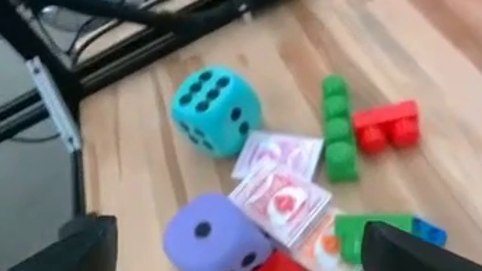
1. Which way along the image's horizontal axis does the teal die need to go to meet the green brick at pixel (340, 155)? Reply with left or right.
right
2. In the image, should the teal die move up or down to reach the green brick at pixel (340, 155)?
down
3. Would moving the gripper ahead by 20 cm carry its fingertips past the green brick at pixel (340, 155)? Return a boolean.
false
